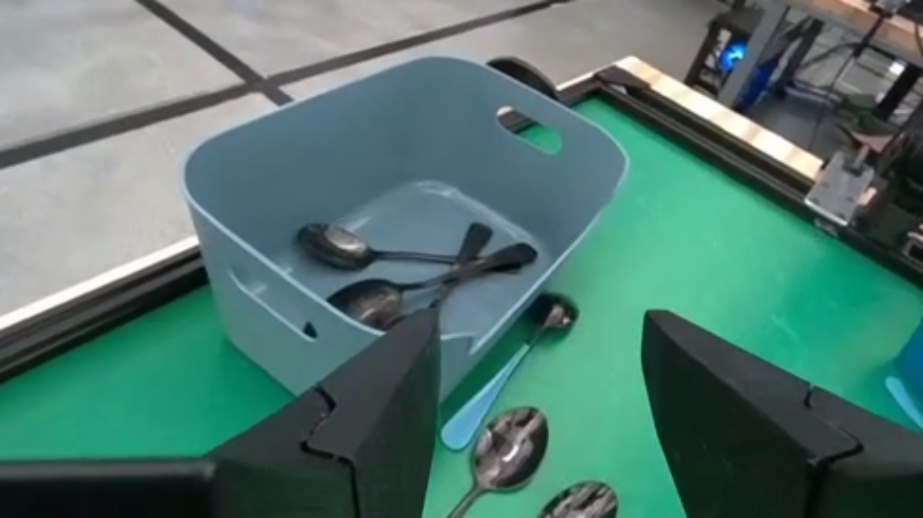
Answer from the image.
(1) Which direction, left or right, aligns the end effector with the grey-blue bin at 405,208? Answer in a sentence.
Solution: To grasp the grey-blue bin at 405,208, the jaws have to slide left.
(2) From the tips of the fingers, how far forward along the approach axis is the grey-blue bin at 405,208 in mm? Answer in a sentence.
Solution: Looking down the gripper's axis, the fingertips are behind the grey-blue bin at 405,208 by 389 mm.
